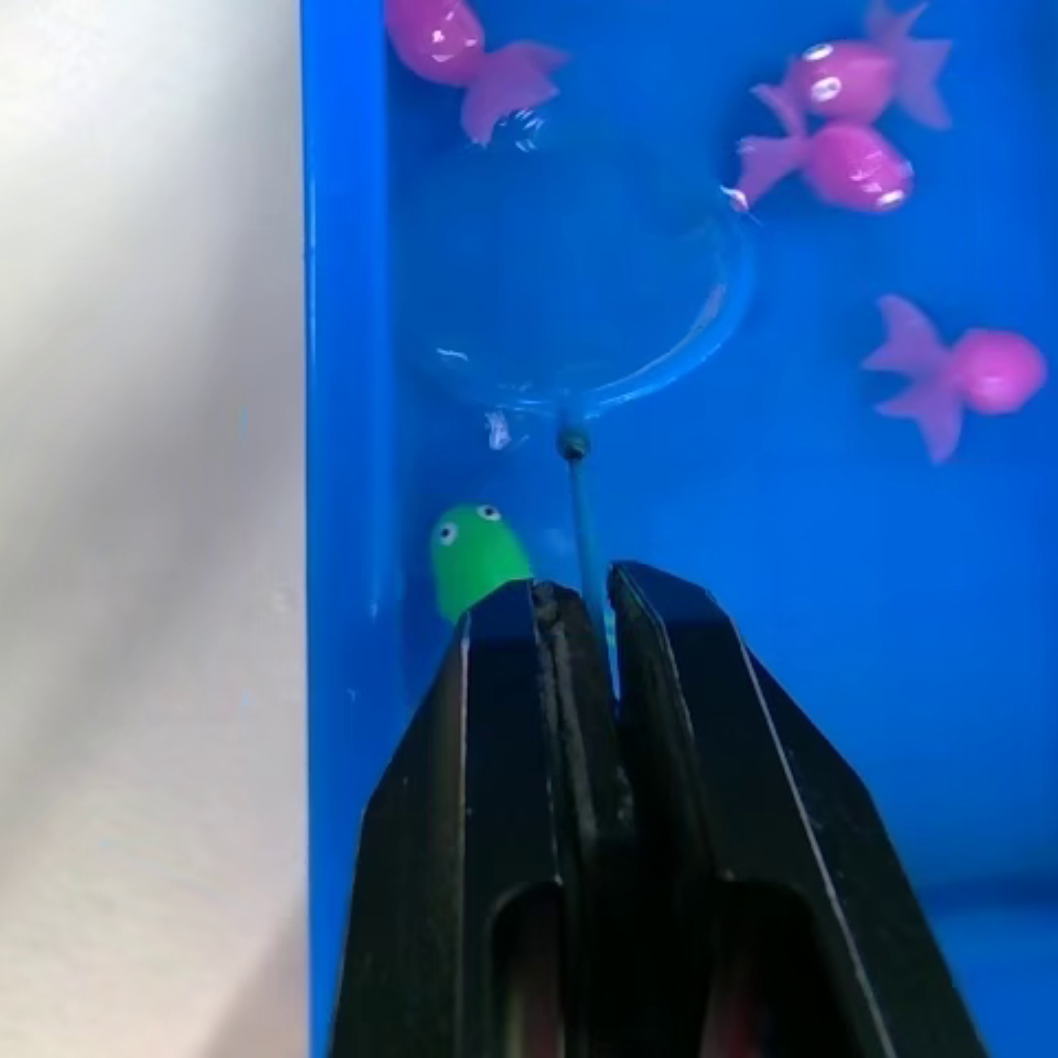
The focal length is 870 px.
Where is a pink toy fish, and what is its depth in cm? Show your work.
Location: (992, 373)
Edges: (928, 448), (964, 335)
Size in pixels = √((964 - 928)² + (448 - 335)²) = 119 px
True size ≈ 2.4 cm
Depth = focal length · true size / size in pixels = 870 · 2.4 / 119 = 17.5 cm
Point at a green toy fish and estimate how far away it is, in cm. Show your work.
Location: (477, 552)
Edges: (435, 575), (511, 531)
Size in pixels = √((511 - 435)² + (575 - 531)²) = 88 px
True size ≈ 1.4 cm
Depth = focal length · true size / size in pixels = 870 · 1.4 / 88 = 13.8 cm
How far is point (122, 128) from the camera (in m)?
0.182
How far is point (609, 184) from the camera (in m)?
0.166
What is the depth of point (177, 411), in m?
0.175
